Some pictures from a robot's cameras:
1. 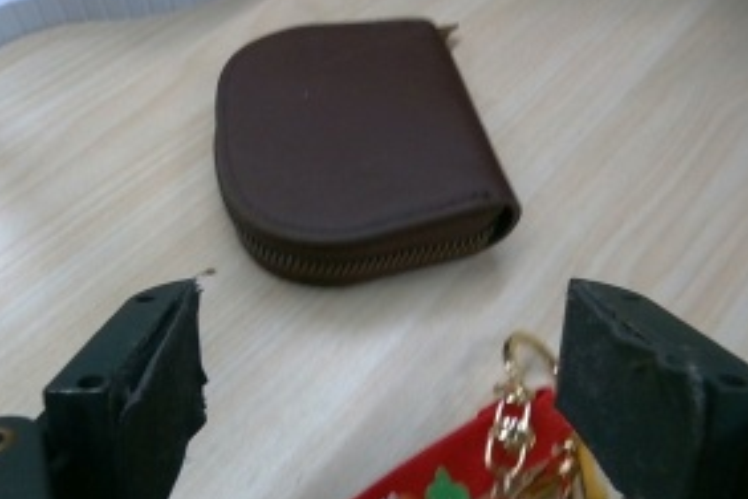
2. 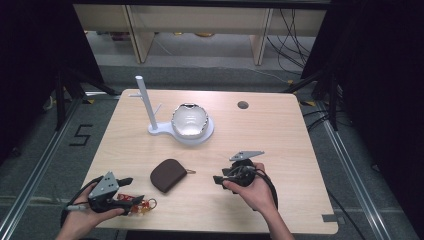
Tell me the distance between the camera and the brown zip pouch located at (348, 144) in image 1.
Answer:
Roughly 18.3 cm
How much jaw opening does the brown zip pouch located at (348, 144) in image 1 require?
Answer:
Roughly 8.8 cm
